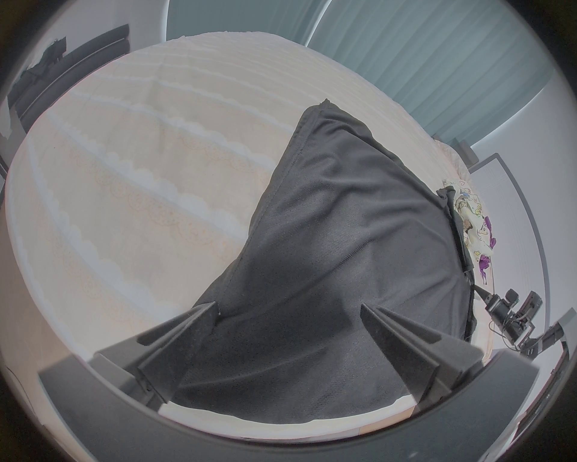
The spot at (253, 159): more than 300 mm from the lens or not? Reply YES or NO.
NO

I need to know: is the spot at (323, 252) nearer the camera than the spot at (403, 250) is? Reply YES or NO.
YES

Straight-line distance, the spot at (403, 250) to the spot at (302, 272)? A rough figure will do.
Roughly 156 mm

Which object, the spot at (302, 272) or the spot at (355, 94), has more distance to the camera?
The spot at (355, 94)

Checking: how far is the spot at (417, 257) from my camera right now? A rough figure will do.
Roughly 185 mm

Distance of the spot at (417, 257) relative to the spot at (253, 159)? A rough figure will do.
Roughly 251 mm

